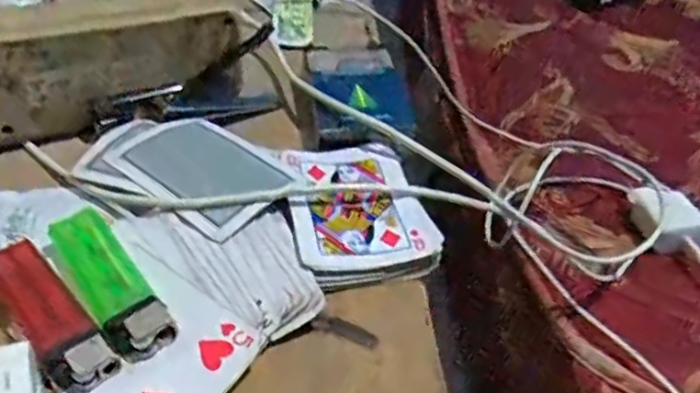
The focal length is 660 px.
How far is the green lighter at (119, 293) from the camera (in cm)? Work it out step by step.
Edge pixels: (62, 218), (154, 352)
Actual span ≈ 6.7 cm
Span in pixels = √((154 − 62)² + (352 − 218)²) = 163 px
Depth = focal length × actual span / span in pixels = 660 × 6.7 / 163 = 27.1 cm
